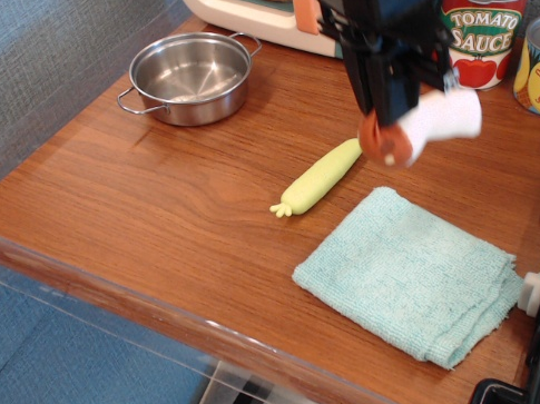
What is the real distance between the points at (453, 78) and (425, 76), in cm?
1.4
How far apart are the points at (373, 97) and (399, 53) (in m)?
0.046
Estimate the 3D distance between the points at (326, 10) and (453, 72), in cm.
9.4
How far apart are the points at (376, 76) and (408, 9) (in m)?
0.037
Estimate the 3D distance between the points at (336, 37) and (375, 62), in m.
0.047
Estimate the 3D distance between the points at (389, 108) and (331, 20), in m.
0.064
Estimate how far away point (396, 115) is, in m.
0.371
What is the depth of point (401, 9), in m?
0.337
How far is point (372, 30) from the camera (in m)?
0.339
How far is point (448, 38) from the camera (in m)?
0.316
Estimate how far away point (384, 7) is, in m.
0.330
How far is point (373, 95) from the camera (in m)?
0.385
